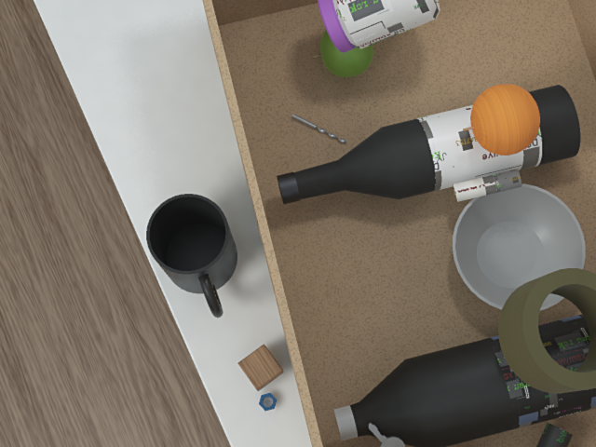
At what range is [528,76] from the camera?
3.246ft

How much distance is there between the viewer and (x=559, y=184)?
961 millimetres

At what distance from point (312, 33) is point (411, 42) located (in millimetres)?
109

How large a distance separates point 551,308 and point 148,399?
987 mm

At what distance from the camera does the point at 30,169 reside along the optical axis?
5.995 feet

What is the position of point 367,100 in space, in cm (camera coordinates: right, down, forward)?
(7.5, -13.3, 98.5)

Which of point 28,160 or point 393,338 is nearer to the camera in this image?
point 393,338

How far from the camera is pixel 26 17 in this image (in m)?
1.906

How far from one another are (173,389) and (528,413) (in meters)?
1.004

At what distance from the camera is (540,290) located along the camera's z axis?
78.0cm

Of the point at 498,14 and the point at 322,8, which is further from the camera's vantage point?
the point at 498,14

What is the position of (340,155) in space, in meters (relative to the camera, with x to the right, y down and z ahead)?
(0.045, -0.072, 0.970)

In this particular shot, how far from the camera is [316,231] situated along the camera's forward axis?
95.1 centimetres

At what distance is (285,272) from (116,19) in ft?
1.125

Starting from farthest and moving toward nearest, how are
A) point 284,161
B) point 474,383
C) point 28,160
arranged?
point 28,160 > point 284,161 > point 474,383

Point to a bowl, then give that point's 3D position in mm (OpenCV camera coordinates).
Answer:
(515, 242), at (225, 20, 942)

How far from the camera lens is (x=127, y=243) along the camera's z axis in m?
1.790

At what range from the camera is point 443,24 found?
100.5cm

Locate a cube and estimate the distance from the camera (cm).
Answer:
(261,367), 88.9 cm
